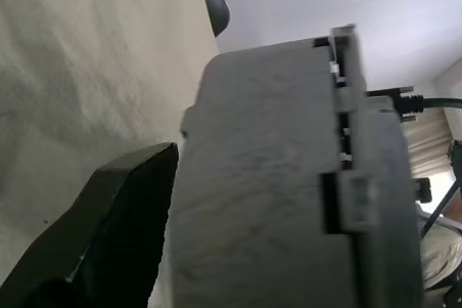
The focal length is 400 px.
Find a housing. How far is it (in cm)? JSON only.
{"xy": [277, 211], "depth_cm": 7.2}
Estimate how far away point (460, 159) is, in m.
0.10
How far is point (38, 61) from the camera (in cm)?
18.7
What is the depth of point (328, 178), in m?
0.07
